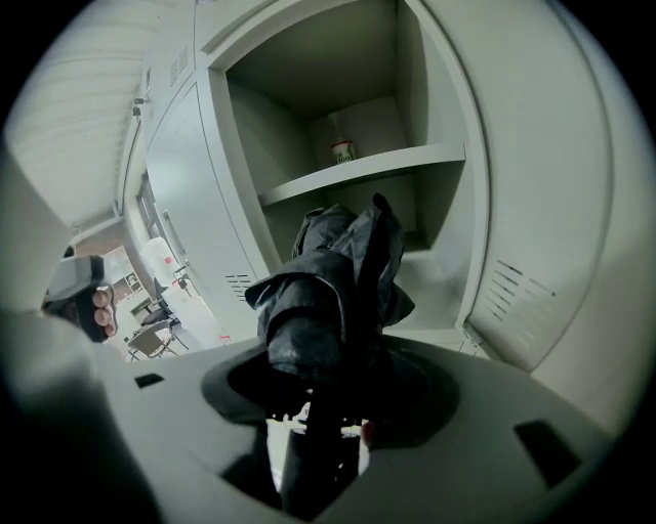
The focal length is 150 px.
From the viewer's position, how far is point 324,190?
502 millimetres

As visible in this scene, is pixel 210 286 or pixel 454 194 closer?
pixel 454 194

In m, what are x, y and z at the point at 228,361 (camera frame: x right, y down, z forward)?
(-0.049, 0.051, 0.061)

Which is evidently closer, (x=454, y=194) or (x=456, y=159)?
(x=456, y=159)

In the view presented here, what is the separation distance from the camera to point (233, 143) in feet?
0.494

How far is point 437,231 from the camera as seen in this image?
28.0cm

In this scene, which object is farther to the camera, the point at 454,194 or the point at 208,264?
the point at 208,264

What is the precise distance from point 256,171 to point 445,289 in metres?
0.363

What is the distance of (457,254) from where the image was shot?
0.201 metres

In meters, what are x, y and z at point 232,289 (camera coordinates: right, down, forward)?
(-0.182, 0.056, 0.266)

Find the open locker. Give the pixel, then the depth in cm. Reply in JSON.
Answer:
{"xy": [451, 234], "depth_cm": 21.4}

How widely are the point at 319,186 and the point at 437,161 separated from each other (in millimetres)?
142

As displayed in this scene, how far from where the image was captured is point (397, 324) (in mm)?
195

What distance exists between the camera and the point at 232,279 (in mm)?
252

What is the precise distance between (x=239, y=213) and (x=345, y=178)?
0.140 m

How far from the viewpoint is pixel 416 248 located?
0.373 m

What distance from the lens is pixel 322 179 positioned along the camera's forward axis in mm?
179

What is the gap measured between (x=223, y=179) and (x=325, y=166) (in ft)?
1.154
